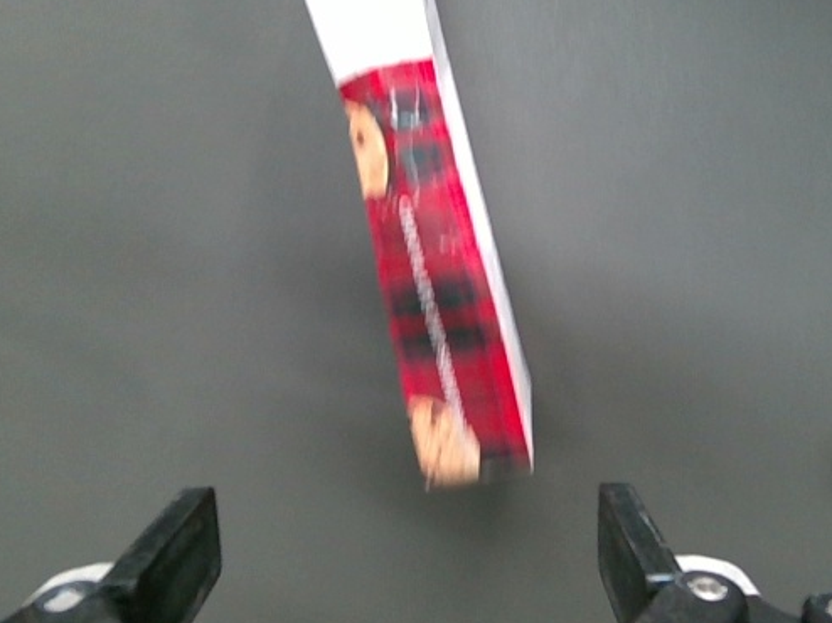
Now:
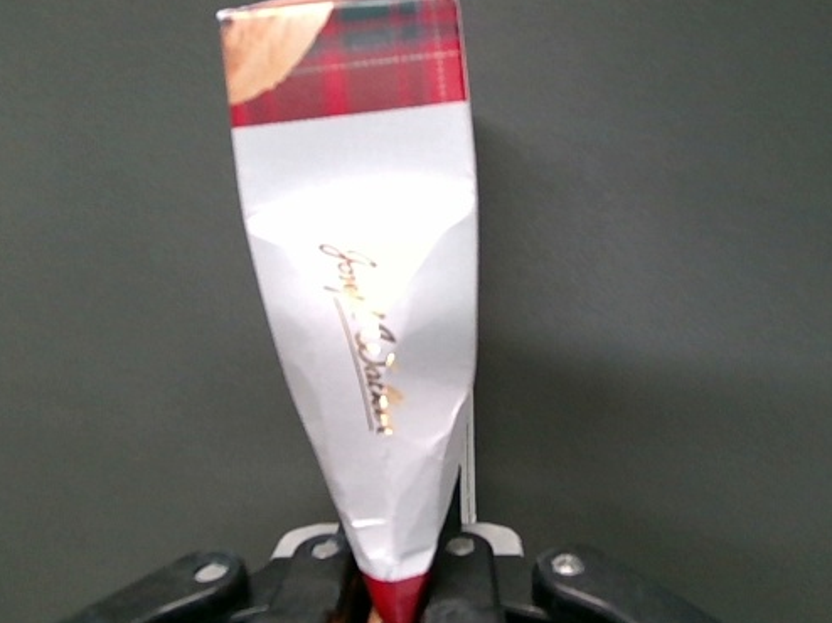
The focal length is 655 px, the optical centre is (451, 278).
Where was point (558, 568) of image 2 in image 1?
on the gripper
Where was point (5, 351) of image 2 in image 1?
out of view
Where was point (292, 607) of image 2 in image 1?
on the gripper
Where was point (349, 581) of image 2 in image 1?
on the gripper
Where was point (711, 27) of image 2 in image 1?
out of view
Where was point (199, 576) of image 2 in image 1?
on the gripper
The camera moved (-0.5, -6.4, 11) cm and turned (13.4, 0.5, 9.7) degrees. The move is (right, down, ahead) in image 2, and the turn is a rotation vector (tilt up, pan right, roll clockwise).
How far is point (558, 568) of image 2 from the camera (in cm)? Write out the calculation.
Same point in image 1: it moves with the camera, so can't triangulate
Estimated depth ≈ 10.7 cm
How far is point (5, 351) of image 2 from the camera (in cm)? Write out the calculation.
Same point in image 1: out of view, so can't triangulate
Estimated depth ≈ 21.4 cm
